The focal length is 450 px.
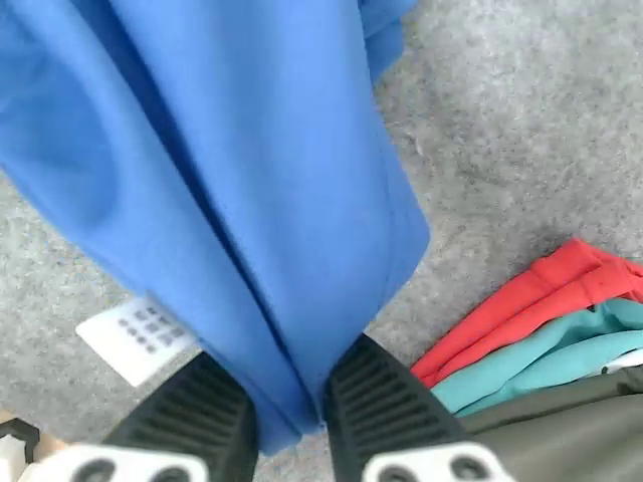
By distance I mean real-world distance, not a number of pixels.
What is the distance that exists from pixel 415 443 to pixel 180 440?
0.042 m

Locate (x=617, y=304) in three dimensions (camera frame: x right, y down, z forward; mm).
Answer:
(137, 30, 218)

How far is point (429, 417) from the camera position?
0.288ft

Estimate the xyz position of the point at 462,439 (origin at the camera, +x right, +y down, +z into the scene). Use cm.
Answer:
(2.4, 3.5, 8.2)

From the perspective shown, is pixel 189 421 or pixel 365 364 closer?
pixel 189 421

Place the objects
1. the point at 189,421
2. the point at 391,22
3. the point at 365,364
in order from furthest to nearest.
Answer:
the point at 391,22 > the point at 365,364 > the point at 189,421

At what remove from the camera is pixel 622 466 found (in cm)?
20.6

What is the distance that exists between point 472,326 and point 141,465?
0.636 ft

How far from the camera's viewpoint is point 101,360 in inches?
9.03

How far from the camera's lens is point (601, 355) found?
210 millimetres

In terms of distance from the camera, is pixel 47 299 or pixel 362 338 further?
pixel 47 299

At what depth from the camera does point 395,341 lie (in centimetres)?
24.4

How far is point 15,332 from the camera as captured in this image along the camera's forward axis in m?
0.220

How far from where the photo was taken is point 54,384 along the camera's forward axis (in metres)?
0.231

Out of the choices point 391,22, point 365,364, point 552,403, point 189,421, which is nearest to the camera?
point 189,421

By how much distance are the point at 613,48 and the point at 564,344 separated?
0.141 metres

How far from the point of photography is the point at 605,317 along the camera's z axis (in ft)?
0.724

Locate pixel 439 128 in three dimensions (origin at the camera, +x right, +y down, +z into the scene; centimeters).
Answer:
(5.0, -5.3, 21.1)

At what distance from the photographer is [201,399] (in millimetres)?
91

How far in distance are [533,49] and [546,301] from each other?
0.117m

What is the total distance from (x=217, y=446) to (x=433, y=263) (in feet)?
0.555

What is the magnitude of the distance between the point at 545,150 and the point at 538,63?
4.0 centimetres

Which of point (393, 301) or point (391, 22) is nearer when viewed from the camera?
point (391, 22)
